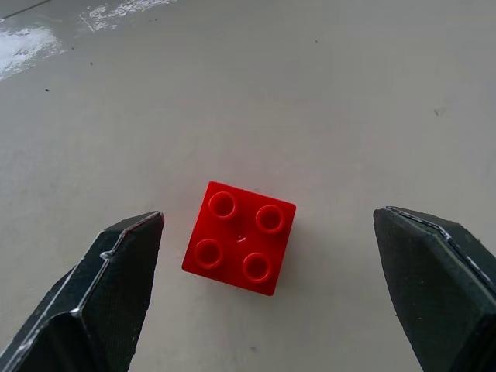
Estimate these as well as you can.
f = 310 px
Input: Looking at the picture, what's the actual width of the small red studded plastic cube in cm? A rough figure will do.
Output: 3
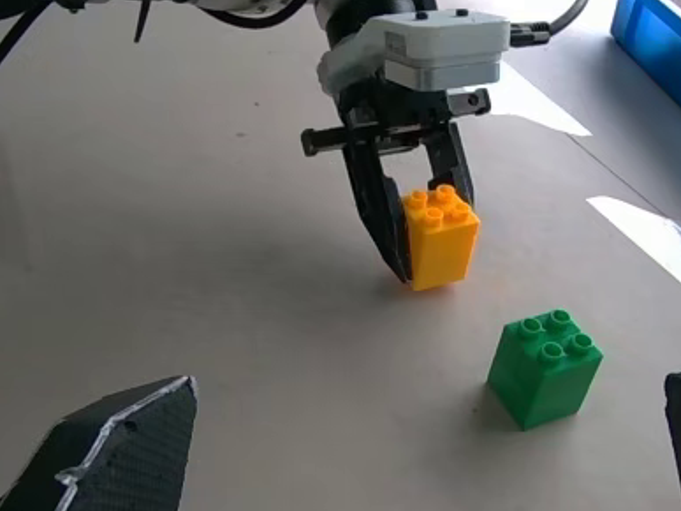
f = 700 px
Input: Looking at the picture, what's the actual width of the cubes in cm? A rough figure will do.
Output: 5
